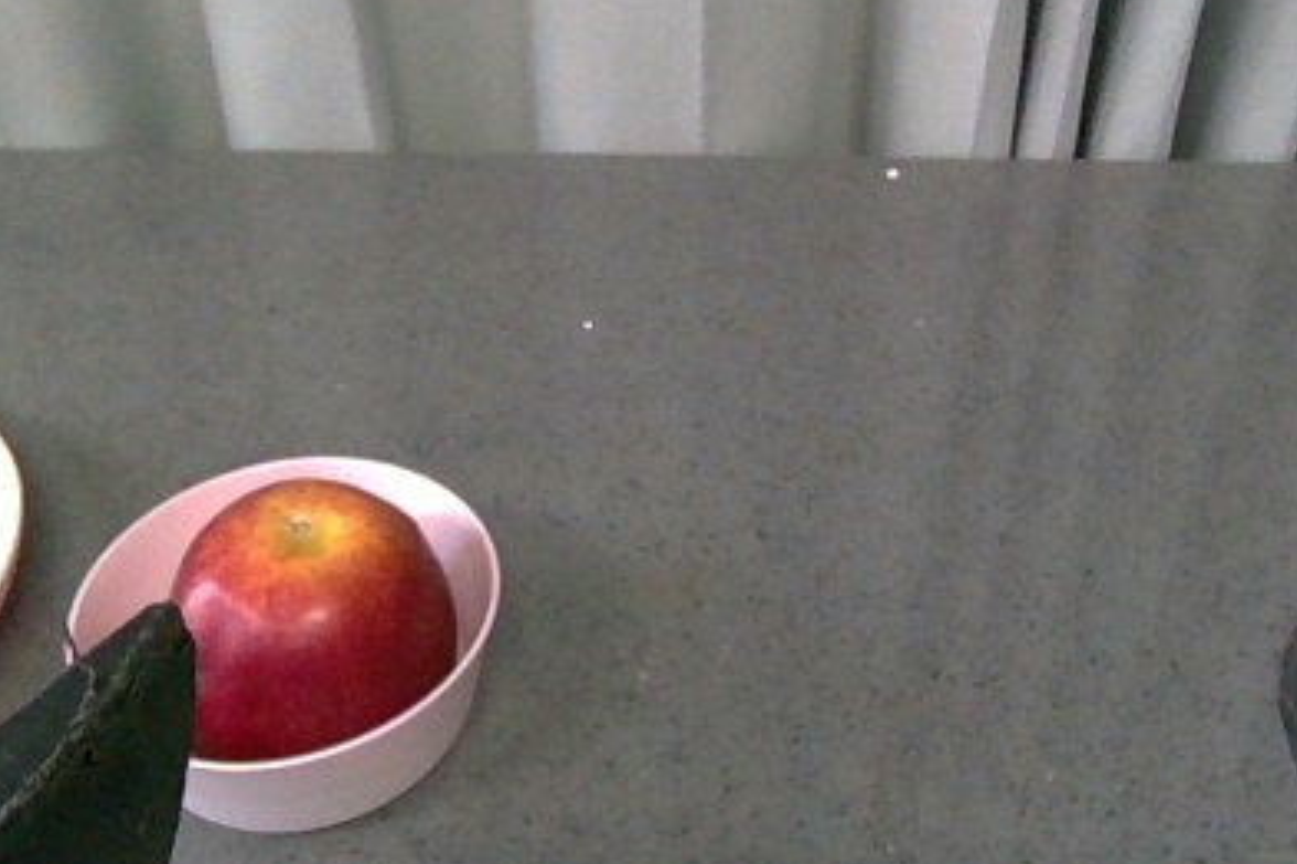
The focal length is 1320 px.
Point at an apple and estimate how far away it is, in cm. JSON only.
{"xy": [315, 594], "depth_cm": 33.6}
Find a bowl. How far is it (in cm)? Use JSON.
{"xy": [345, 779], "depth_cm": 34.4}
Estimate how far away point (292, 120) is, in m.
0.711
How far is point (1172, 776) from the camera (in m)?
0.372
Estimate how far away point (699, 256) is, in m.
0.628
